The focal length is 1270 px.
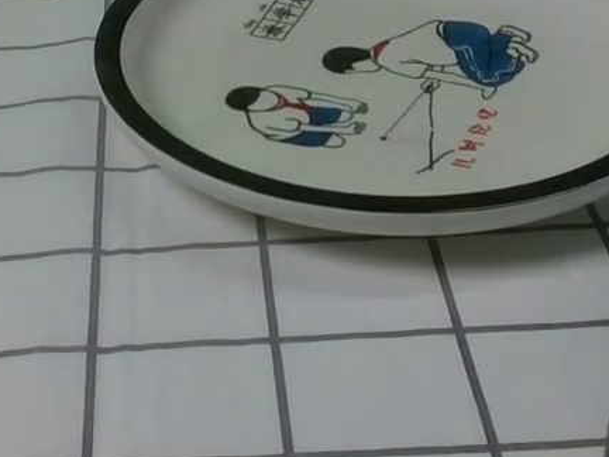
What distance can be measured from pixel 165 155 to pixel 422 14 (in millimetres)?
134

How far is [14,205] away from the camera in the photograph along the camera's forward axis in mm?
380

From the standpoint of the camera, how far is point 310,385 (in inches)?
12.63

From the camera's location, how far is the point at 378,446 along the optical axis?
1.001 ft

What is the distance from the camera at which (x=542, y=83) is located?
417mm

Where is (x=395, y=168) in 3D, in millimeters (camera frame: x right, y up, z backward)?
(27, 18, -384)

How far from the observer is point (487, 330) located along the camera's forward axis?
1.104 ft

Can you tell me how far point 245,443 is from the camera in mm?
306

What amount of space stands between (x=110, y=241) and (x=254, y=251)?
42 mm

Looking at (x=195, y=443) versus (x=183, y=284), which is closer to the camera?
(x=195, y=443)

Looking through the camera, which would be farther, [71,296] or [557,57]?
[557,57]

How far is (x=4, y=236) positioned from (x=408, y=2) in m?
0.18

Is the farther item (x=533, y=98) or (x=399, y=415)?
(x=533, y=98)

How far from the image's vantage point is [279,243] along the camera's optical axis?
36.5 cm

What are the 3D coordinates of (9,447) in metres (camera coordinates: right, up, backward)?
(-0.071, -0.053, -0.304)

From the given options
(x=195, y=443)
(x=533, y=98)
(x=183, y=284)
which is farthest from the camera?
(x=533, y=98)

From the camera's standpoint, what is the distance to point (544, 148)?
0.39m

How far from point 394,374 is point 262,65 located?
0.14 m

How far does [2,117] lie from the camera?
41.8cm

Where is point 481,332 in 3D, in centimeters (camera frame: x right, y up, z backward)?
(4.6, -2.7, -33.6)

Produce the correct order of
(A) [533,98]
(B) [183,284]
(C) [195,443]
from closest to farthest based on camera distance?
(C) [195,443] < (B) [183,284] < (A) [533,98]

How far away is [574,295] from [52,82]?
0.19m
